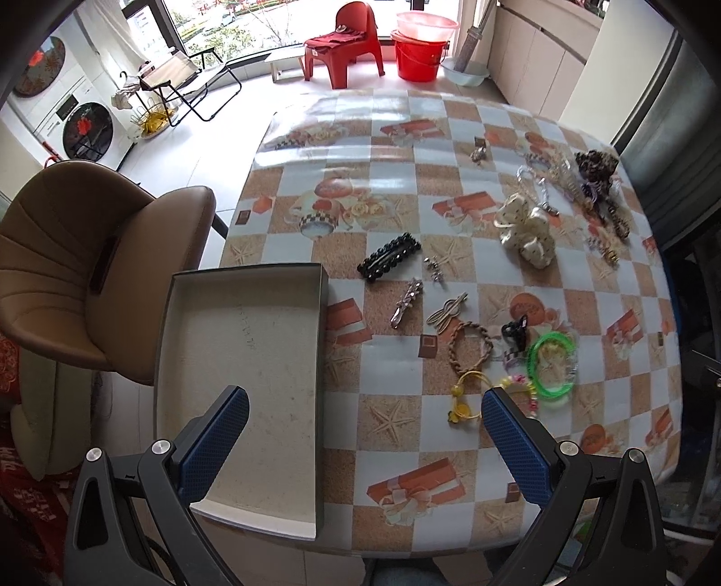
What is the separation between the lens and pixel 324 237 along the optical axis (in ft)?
1.111

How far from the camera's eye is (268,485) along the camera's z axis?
249 mm

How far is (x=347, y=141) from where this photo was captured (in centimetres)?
38.7

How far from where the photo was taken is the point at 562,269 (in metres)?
0.310

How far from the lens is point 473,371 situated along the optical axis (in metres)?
0.271

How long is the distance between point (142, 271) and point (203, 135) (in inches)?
52.67

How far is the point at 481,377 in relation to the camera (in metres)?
0.277

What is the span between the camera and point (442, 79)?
4.246 ft

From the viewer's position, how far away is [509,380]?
0.272m

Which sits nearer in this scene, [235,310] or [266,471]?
[266,471]

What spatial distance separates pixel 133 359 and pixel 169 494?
58.4 cm

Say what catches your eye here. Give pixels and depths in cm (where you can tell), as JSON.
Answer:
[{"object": "empty grey box", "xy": [253, 355], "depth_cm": 29.3}, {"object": "braided brown ring", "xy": [471, 348]}, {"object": "washing machine", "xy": [67, 121]}, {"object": "red chair", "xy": [346, 48]}, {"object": "cream scrunchie", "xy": [527, 232], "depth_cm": 29.9}, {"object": "green bangle", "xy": [552, 363]}]

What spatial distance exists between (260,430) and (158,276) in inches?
17.28

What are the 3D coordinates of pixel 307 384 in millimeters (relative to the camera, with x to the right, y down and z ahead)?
(-59, 80, 281)

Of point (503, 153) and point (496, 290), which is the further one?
point (503, 153)

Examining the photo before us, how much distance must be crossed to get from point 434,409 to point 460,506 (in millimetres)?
122

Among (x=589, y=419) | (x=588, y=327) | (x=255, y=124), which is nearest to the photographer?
(x=589, y=419)

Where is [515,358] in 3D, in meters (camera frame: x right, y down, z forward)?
(0.174, 0.057, 0.282)
